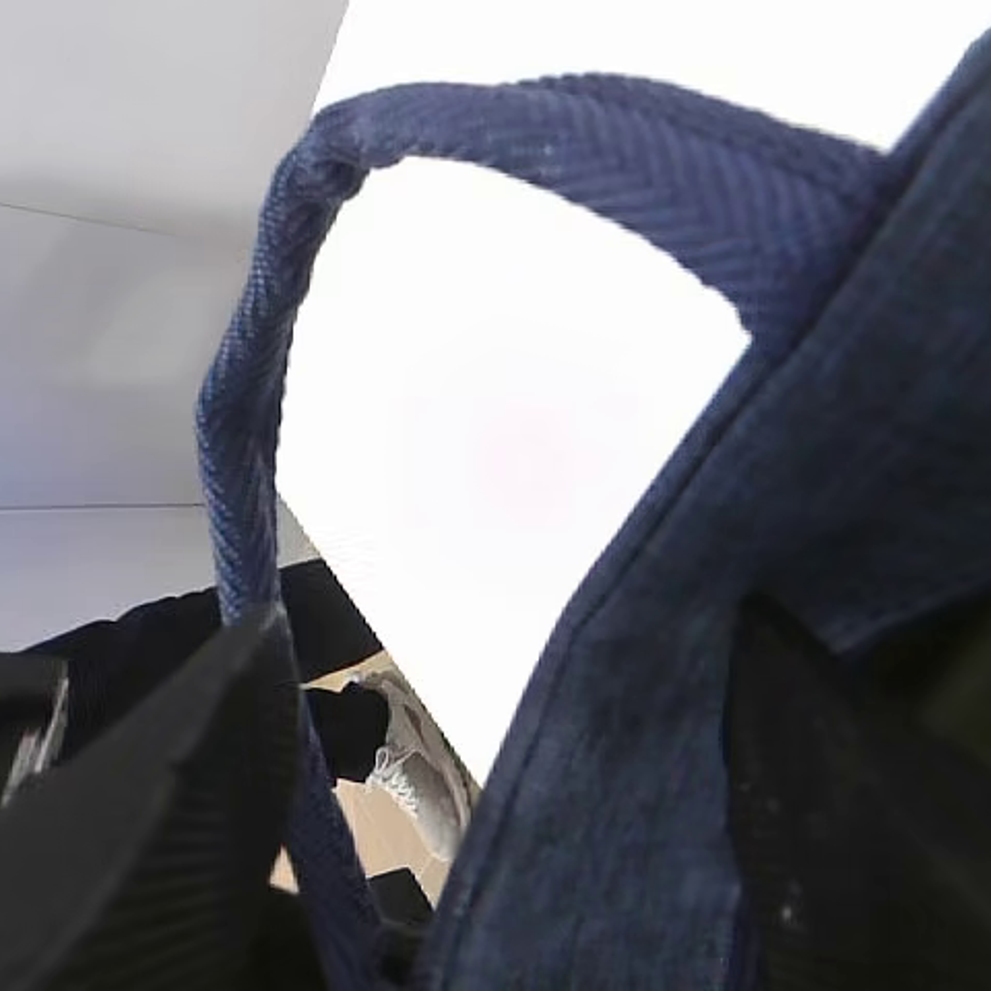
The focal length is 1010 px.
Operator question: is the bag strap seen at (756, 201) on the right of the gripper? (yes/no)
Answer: Yes
